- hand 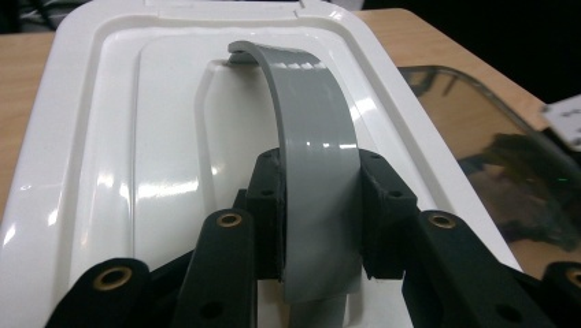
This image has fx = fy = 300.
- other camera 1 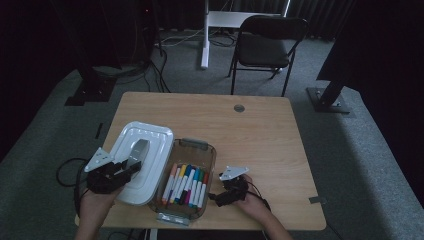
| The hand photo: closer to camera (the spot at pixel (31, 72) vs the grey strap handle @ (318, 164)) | grey strap handle @ (318, 164) |
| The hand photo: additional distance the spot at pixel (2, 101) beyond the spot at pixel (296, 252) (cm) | 25 |
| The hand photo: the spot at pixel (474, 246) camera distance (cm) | 6 |
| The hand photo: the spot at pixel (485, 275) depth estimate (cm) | 6 |
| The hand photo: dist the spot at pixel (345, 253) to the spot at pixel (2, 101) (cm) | 43 |
